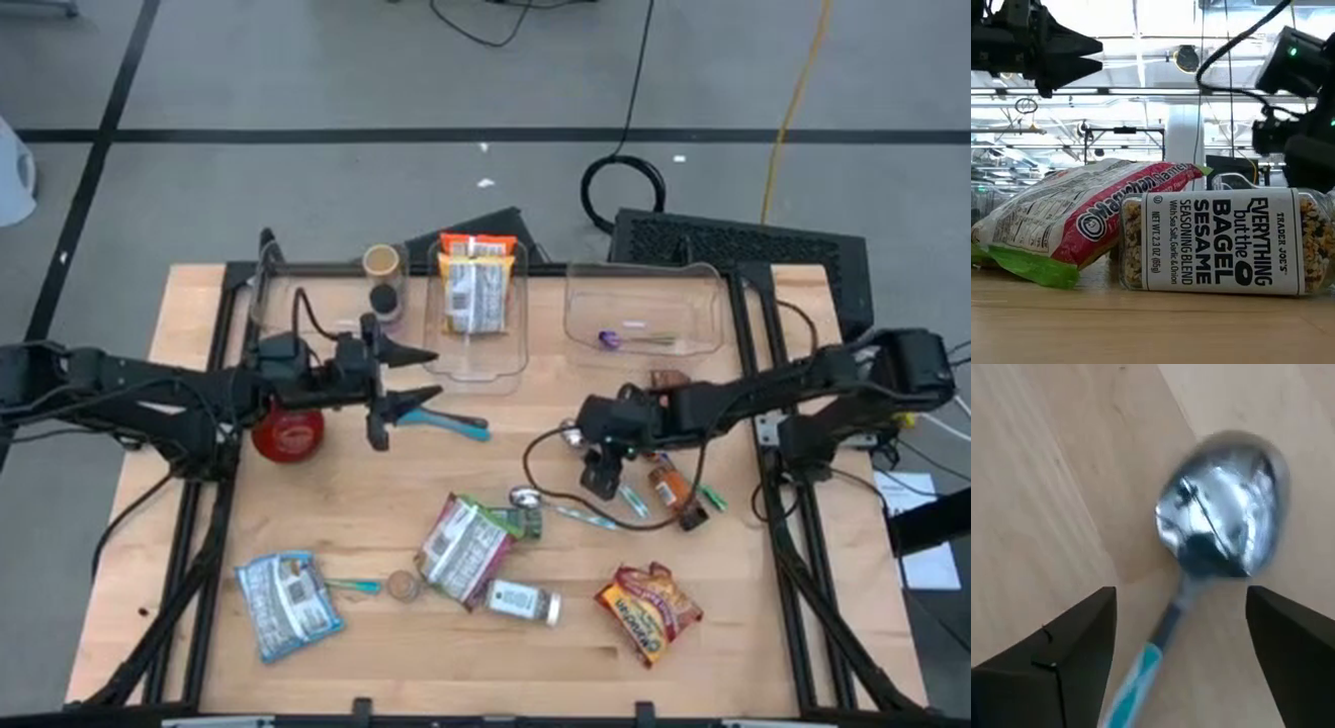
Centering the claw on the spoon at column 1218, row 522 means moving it 0.5 inches to the right and 0.9 inches up.
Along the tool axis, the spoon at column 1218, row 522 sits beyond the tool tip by 0.2 inches.
